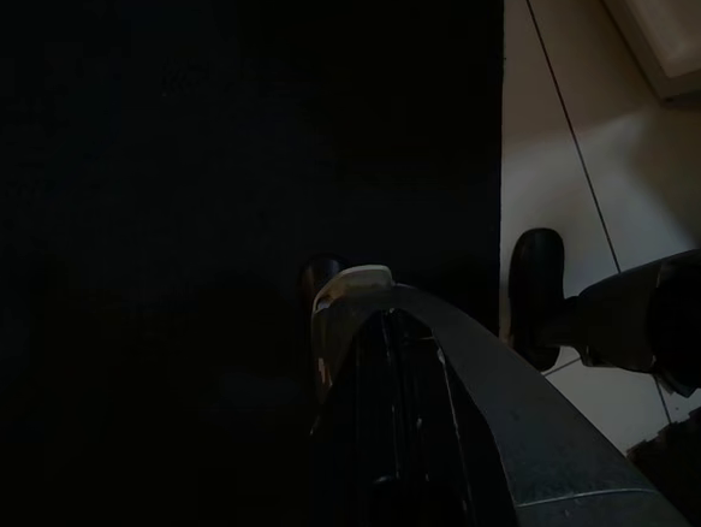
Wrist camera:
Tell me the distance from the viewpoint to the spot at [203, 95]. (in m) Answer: The camera is 0.568 m from the spot at [203, 95].
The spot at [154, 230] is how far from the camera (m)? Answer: 0.565 m, roughly.
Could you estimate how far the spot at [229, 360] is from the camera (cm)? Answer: Approximately 58.4 cm.
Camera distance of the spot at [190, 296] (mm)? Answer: Roughly 574 mm from the viewpoint.
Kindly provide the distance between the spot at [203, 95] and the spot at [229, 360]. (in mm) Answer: I'd say 312 mm.
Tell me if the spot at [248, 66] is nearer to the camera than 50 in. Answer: yes
